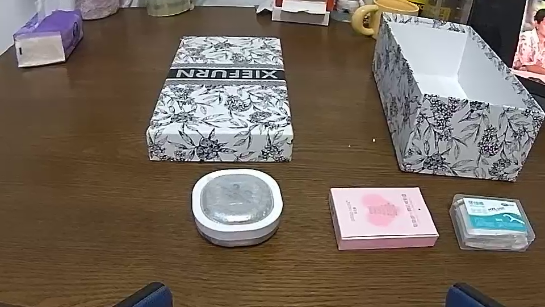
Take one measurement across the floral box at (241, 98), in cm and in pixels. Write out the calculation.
Physical size ≈ 15.5 cm
Edges: (158, 98), (287, 99)
Size in the image = sqrt((287 - 158)^2 + (99 - 98)^2) = 129 px
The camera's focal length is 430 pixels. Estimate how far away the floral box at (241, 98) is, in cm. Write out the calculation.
Depth = focal length * physical size / size in the image = 430 * 15.5 / 129 = 51.7 cm
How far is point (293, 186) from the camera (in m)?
0.438
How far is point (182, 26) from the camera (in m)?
0.765
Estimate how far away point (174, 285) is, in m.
0.329
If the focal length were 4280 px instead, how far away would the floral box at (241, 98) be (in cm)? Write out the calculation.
Depth = focal length * physical size / size in the image = 4280 * 15.5 / 129 = 514.3 cm
